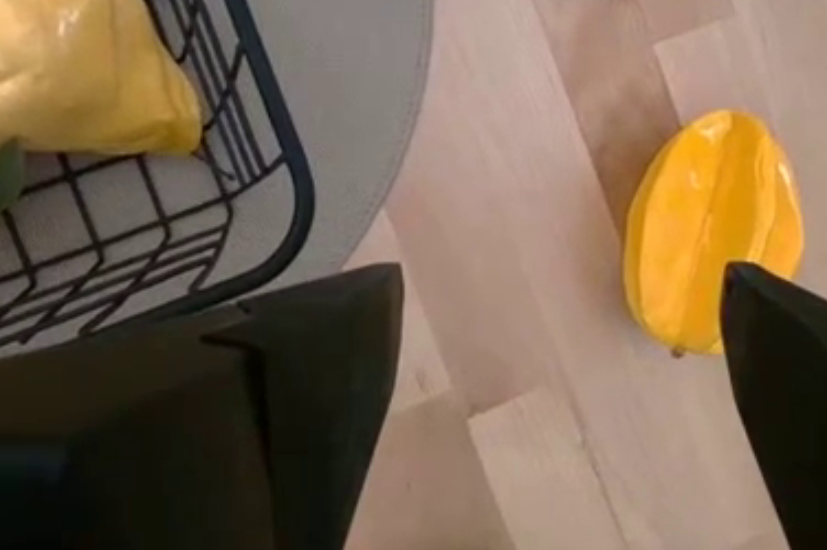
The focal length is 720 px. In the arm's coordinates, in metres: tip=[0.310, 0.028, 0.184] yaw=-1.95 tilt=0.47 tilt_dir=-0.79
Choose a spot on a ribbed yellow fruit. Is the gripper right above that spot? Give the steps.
Ribbed yellow fruit: pixel (715, 210)
Going straight down, the gripper lands at: (416, 264)
Offset right in the image ≈ 0.111 m
Offset up in the image ≈ 0.022 m
Image right, in the arm's axes = (cos(yaw), sin(yaw)) = (cos(-1.95), sin(-1.95)) = (-0.370, -0.929)
Image up, in the arm's axes = (-sin(yaw), cos(yaw)) = (0.929, -0.370)
Move = offset right × image right + offset up × image up = 0.111 × (-0.370, -0.929) + 0.022 × (0.929, -0.370) = (-0.021, -0.111) m
New position = tip + move = (0.310, 0.028) + (-0.021, -0.111) = (0.289, -0.083) m
Distance to move = √((-0.021)² + (-0.111)²) = 0.113 m
Lined up (within 0.02 m)? 0.113 ≥ 0.02, so no
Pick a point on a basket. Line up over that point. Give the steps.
Basket: pixel (128, 243)
Going straight down, the gripper lands at: (416, 264)
Offset right in the image ≈ -0.112 m
Offset up in the image ≈ 0.009 m
Image right, in the arm's axes = (cos(yaw), sin(yaw)) = (cos(-1.95), sin(-1.95)) = (-0.370, -0.929)
Image up, in the arm's axes = (-sin(yaw), cos(yaw)) = (0.929, -0.370)
Move = offset right × image right + offset up × image up = -0.112 × (-0.370, -0.929) + 0.009 × (0.929, -0.370) = (0.050, 0.101) m
New position = tip + move = (0.310, 0.028) + (0.050, 0.101) = (0.360, 0.129) m
Distance to move = √(0.050² + 0.101²) = 0.113 m
Lined up to begin with (within 0.02 m)? 0.113 ≥ 0.02, so no
